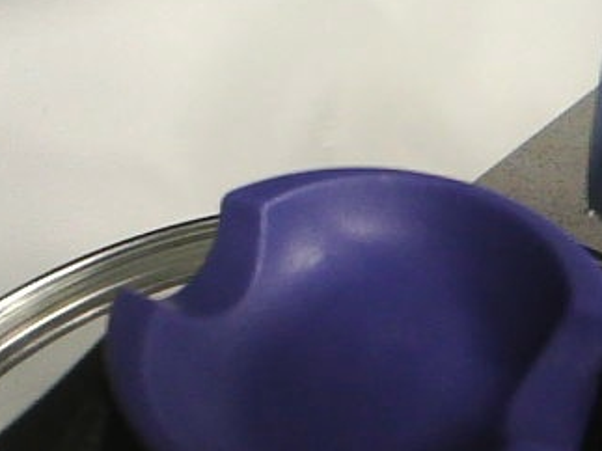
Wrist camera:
Between the spot at (30, 299) and the spot at (131, 226), what's the distance?
(A) 122 millimeters (B) 218 millimeters
-> (B)
Please tell me the depth of the spot at (131, 226) as seen from the camera.
(A) 709 millimeters (B) 402 millimeters (C) 1249 millimeters
-> (B)
What distance separates the spot at (276, 213) from the spot at (409, 289)?
(A) 11 millimeters (B) 5 millimeters (C) 21 millimeters
-> (C)
How far away does the spot at (30, 299) sit from the point where this was shot?
(A) 185 millimeters (B) 91 millimeters
-> (A)
What's the as-the-crow-flies distance from the spot at (215, 403) to the spot at (280, 330)?
-> 14 millimeters
